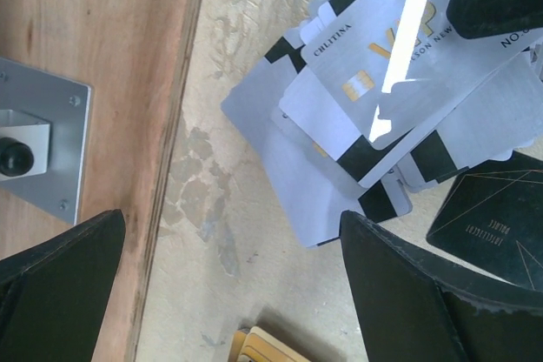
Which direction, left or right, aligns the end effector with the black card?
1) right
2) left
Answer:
1
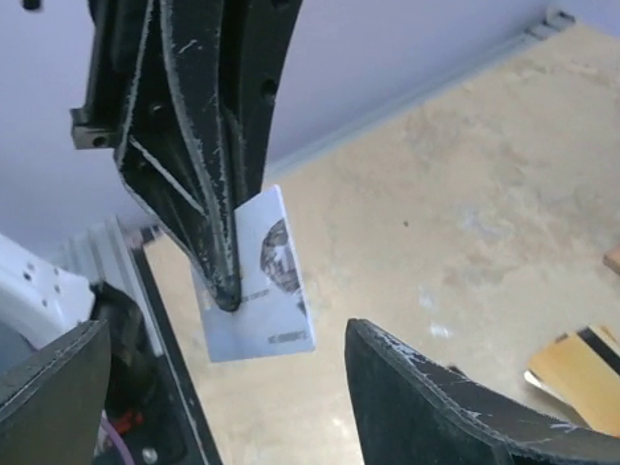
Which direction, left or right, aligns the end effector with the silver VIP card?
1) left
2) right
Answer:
2
